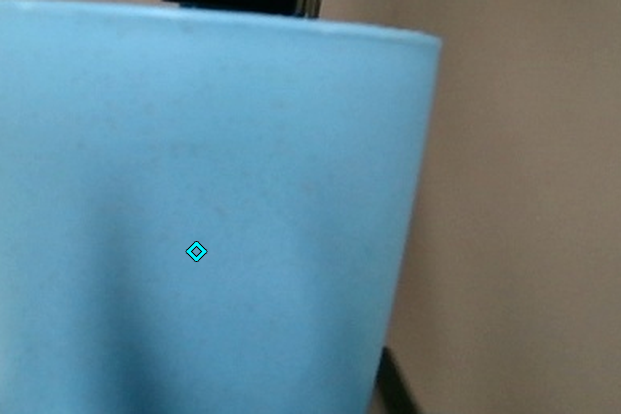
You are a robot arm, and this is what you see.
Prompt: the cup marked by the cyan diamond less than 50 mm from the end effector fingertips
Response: no

